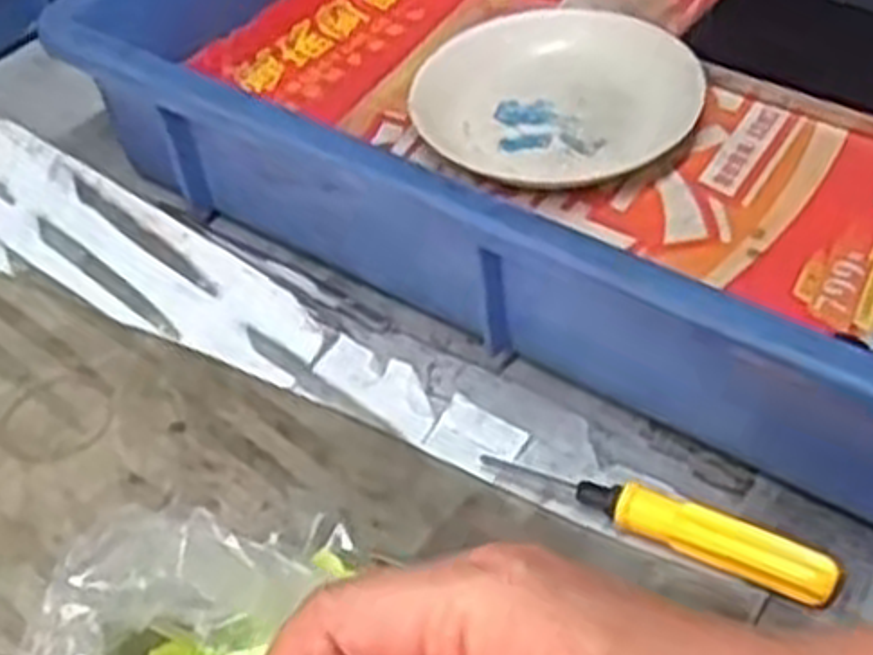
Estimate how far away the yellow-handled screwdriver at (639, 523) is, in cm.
43.1
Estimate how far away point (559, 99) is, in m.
0.58
